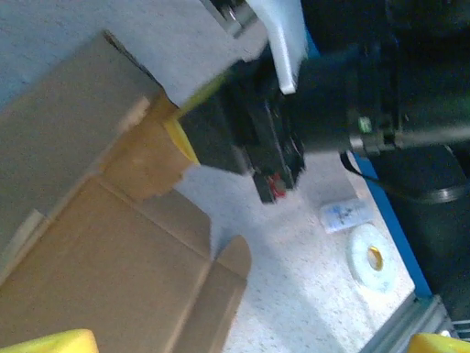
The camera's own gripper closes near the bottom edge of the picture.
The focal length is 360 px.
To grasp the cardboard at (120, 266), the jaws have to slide left.
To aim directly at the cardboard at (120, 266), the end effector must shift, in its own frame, down.
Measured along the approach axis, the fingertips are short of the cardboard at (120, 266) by 21.6 cm.
